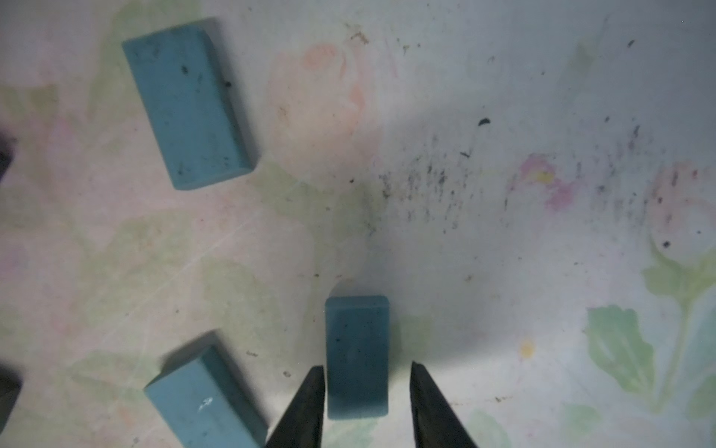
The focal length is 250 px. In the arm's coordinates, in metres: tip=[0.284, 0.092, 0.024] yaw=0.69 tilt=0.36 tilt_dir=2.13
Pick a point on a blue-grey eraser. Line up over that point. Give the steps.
Blue-grey eraser: at (202, 405)
Where the gripper would land: (361, 370)
Gap right in the picture ≈ -0.061 m
Gap up in the picture ≈ -0.012 m
Picture right, in the arm's axes = (cos(yaw), sin(yaw)) = (cos(0.69), sin(0.69)) = (0.771, 0.637)
Picture up, in the arm's axes = (-sin(yaw), cos(yaw)) = (-0.637, 0.771)
Move = gap right × picture right + gap up × picture up = -0.061 × (0.771, 0.637) + (-0.012) × (-0.637, 0.771) = (-0.039, -0.048) m
Goal = tip + move = (0.284, 0.092) + (-0.039, -0.048) = (0.245, 0.044) m
Length of the move = √((-0.039)² + (-0.048)²) = 0.062 m
Lined up to begin with (within 0.02 m)? 0.062 ≥ 0.02, so no
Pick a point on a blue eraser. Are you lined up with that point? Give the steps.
Blue eraser: at (172, 59)
Where the gripper would land: (361, 370)
Gap right in the picture ≈ -0.062 m
Gap up in the picture ≈ 0.102 m
Picture right, in the arm's axes = (cos(yaw), sin(yaw)) = (cos(0.69), sin(0.69)) = (0.771, 0.637)
Picture up, in the arm's axes = (-sin(yaw), cos(yaw)) = (-0.637, 0.771)
Move = gap right × picture right + gap up × picture up = -0.062 × (0.771, 0.637) + 0.102 × (-0.637, 0.771) = (-0.113, 0.039) m
Goal = tip + move = (0.284, 0.092) + (-0.113, 0.039) = (0.171, 0.131) m
Length of the move = √((-0.113)² + 0.039²) = 0.120 m
Lined up (within 0.02 m)? 0.120 ≥ 0.02, so no
